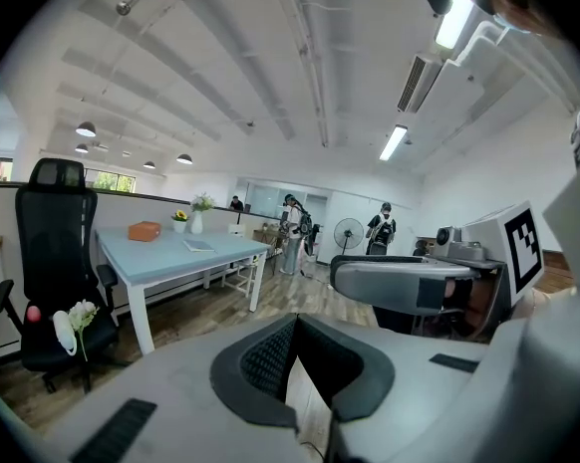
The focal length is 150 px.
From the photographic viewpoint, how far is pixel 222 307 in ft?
4.626

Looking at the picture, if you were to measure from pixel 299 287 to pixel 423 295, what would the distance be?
2.459 meters

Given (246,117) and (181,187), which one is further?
(181,187)

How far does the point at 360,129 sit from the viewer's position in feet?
9.658

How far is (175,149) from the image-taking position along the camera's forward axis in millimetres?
4869

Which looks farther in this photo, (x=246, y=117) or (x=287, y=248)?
(x=246, y=117)

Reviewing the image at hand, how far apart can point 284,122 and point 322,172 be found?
1.690 meters

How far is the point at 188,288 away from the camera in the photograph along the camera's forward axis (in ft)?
4.842

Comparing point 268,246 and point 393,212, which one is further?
point 393,212

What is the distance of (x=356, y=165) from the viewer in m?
3.798

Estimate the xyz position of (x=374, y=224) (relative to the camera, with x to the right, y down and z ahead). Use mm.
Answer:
(1417, -130, 2337)

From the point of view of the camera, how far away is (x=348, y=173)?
151.75 inches

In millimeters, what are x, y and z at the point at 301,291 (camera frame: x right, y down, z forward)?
(179, 939, 2244)

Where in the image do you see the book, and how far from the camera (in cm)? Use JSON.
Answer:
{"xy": [198, 246], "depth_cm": 82.5}

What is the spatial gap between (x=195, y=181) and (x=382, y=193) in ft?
20.414

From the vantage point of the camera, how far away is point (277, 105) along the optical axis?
288.7cm

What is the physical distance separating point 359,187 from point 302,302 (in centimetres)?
332.6

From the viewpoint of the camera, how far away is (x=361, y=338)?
6.1cm
